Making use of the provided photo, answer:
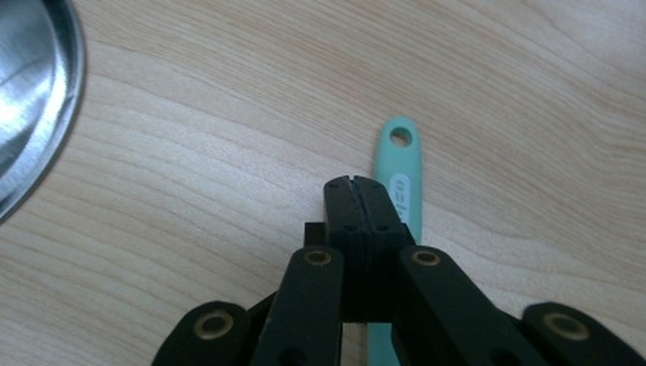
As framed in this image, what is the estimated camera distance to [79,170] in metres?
0.119

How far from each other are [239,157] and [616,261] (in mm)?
140

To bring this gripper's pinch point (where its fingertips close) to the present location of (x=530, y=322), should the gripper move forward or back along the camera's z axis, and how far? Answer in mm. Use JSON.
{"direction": "back", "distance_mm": 57}

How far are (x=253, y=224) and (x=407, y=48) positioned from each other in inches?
3.63

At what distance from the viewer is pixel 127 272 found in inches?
4.37

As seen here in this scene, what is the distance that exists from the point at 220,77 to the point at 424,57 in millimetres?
81

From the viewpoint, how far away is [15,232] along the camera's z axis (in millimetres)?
113

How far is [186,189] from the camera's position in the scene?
0.387ft

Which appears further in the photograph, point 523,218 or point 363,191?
point 523,218

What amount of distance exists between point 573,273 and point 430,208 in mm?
55

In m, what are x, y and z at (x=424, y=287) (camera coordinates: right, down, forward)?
(0.019, 0.020, 0.062)

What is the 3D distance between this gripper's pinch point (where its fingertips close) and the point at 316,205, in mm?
12

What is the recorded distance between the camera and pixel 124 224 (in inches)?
4.51

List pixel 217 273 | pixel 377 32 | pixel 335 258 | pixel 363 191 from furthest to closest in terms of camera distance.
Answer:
pixel 377 32 > pixel 217 273 > pixel 363 191 > pixel 335 258

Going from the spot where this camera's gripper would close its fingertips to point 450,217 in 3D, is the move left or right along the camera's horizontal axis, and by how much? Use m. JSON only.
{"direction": "right", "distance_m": 0.037}

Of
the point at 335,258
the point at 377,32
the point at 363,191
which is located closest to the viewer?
the point at 335,258

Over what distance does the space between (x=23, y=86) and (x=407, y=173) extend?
14.5cm

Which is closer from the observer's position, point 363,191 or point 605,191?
point 363,191

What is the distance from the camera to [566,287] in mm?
114

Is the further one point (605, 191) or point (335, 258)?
point (605, 191)

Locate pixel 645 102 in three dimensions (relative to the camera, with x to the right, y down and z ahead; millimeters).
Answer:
(128, -32, 130)

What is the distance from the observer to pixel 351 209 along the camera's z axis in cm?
8.5

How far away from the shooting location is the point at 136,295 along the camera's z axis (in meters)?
0.109

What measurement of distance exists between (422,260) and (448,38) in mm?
102

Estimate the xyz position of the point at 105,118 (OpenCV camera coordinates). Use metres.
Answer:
(-0.081, -0.025, 0.123)

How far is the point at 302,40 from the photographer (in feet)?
0.435

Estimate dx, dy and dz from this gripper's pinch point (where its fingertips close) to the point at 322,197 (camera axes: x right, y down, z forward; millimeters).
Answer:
(-9, -3, 6)
